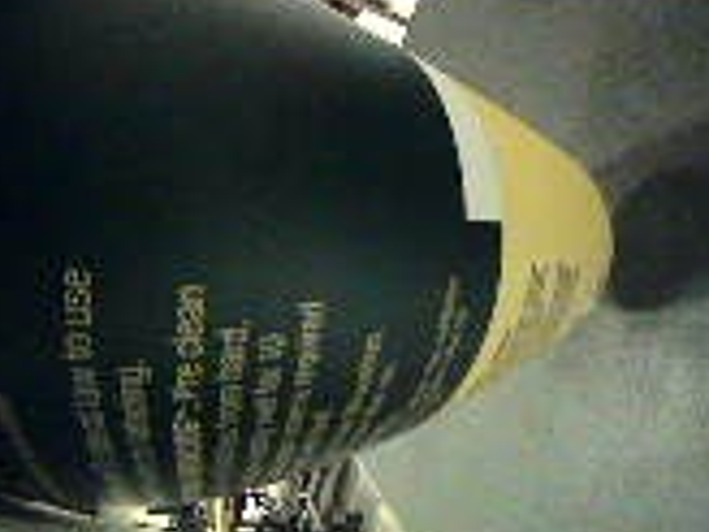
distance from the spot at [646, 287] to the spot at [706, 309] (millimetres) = 34
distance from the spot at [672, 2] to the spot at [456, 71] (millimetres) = 221
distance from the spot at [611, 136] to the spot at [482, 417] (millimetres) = 209
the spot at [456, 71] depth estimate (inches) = 11.1
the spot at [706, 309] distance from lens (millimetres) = 94
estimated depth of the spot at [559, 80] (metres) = 0.169
